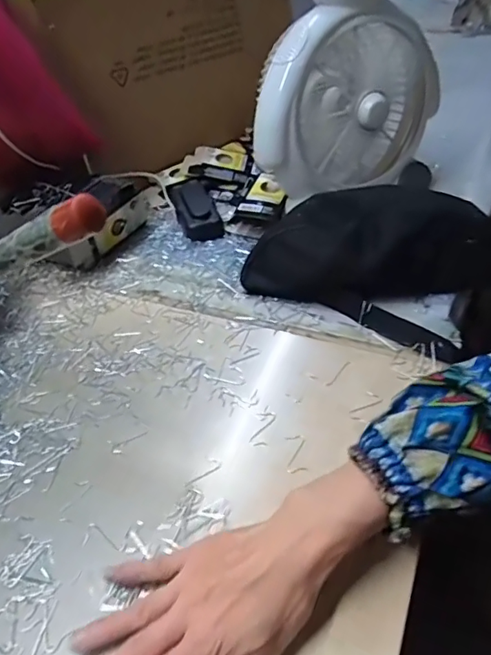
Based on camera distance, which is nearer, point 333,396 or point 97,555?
point 97,555

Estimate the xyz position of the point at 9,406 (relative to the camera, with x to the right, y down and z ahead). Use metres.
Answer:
(-0.222, 0.075, 0.488)

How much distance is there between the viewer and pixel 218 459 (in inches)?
16.61

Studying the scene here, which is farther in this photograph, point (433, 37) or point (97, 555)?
point (433, 37)

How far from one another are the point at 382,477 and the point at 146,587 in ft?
0.585

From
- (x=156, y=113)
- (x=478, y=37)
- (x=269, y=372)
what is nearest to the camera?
(x=269, y=372)

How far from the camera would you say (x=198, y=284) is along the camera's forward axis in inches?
23.00

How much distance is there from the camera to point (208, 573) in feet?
1.069

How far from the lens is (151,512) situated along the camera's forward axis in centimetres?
39.5

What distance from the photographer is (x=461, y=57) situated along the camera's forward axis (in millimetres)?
1072

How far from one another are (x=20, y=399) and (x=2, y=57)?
348 mm

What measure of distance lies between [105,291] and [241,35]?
43.0cm

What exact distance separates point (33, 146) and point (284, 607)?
1.865 ft

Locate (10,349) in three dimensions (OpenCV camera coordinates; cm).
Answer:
(-24.5, 2.3, 54.2)

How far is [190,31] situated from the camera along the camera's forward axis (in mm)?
683

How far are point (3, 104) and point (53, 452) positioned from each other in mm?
379

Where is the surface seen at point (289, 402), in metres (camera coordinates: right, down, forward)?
(0.040, 0.067, 0.457)

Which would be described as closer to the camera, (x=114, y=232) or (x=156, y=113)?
(x=114, y=232)

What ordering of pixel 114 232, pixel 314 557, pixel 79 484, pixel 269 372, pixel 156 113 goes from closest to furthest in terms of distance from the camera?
pixel 314 557
pixel 79 484
pixel 269 372
pixel 114 232
pixel 156 113

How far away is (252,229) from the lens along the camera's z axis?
622 millimetres

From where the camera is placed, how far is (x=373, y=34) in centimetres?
59.0

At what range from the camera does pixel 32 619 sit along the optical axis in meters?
0.350

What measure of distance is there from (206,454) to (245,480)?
41 mm
